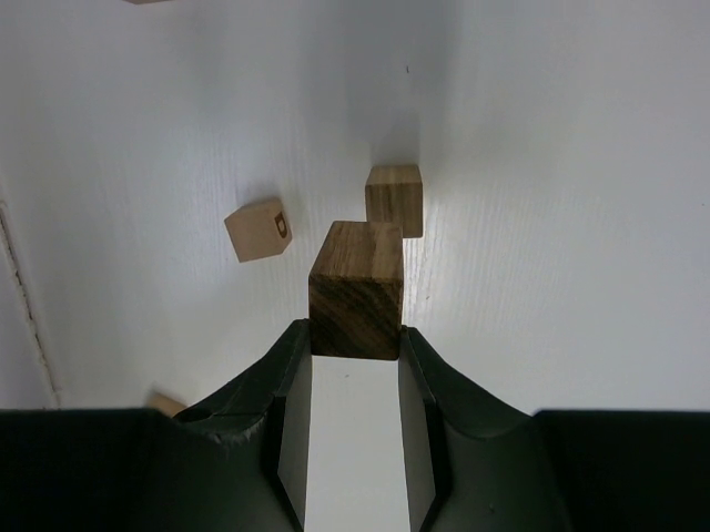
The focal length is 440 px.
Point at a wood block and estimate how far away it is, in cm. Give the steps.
Location: (356, 279)
Opposite edges: (308, 286), (403, 293)
Span in the image = √((403 − 308)² + (293 − 286)²) = 95 px
True span ≈ 2.9 cm
Depth = focal length × true span ÷ span in the image = 440 × 2.9 ÷ 95 = 13.4 cm
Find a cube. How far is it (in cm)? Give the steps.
Location: (260, 229)
Opposite edges: (230, 240), (287, 221)
Span in the image = √((287 − 230)² + (240 − 221)²) = 60 px
True span ≈ 3.9 cm
Depth = focal length × true span ÷ span in the image = 440 × 3.9 ÷ 60 = 28.6 cm
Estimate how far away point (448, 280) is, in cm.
30.4
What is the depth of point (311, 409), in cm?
7.6
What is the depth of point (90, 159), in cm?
28.8
